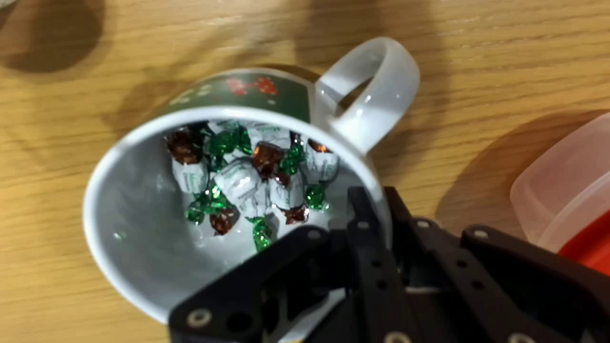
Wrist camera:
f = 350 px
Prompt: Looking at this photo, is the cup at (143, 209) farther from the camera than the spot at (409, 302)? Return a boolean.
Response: true

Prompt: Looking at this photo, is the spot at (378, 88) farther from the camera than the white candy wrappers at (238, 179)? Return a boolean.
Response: false

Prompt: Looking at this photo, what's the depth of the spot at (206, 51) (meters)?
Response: 0.185 m

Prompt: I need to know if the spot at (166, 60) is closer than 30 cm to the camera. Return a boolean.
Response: true

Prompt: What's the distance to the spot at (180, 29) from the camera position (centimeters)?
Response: 17.9 cm

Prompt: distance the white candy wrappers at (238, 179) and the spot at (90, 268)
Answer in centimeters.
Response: 17.5 cm

